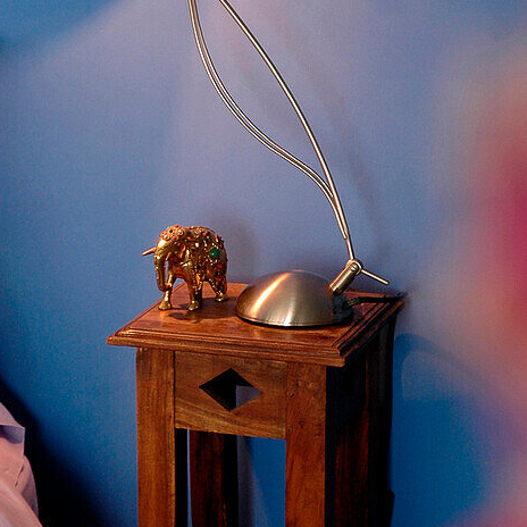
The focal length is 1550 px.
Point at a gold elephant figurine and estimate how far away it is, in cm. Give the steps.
Pixel: (190, 262)
Endpoints: (178, 225), (201, 306)
Apparent span = √((201 - 178)² + (306 - 225)²) = 84 px
True span ≈ 9.0 cm
Depth = focal length × true span / apparent span = 1550 × 9.0 / 84 = 166.1 cm
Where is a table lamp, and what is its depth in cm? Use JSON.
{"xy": [276, 286], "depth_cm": 158.9}
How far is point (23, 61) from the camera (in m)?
1.875
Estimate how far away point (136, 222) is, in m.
1.844
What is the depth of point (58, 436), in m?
1.910
